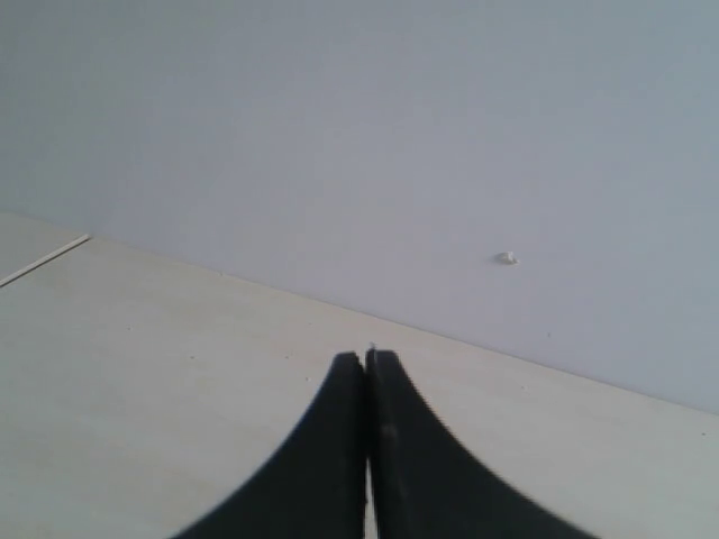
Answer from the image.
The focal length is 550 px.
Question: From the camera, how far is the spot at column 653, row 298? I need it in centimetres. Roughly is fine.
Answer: Roughly 61 cm.

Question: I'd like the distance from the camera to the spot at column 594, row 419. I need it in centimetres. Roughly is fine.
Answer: Depth: 61 cm.

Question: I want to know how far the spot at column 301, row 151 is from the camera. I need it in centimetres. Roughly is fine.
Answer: 59 cm or so.

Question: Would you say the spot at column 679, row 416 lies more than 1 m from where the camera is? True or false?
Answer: false

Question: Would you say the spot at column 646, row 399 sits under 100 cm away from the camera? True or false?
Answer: true

